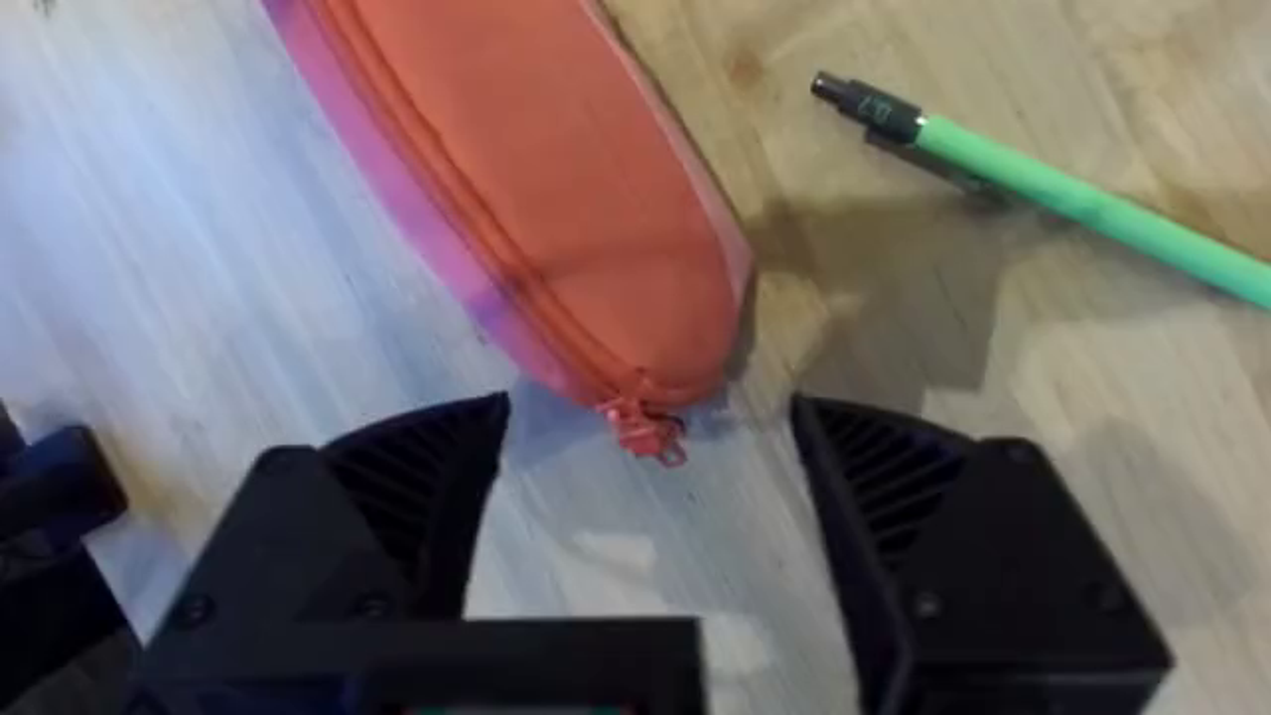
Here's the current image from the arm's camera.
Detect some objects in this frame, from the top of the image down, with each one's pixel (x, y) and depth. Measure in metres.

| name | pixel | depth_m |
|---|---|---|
| orange pencil case | [519, 147] | 0.173 |
| green mechanical pencil | [1009, 177] | 0.206 |

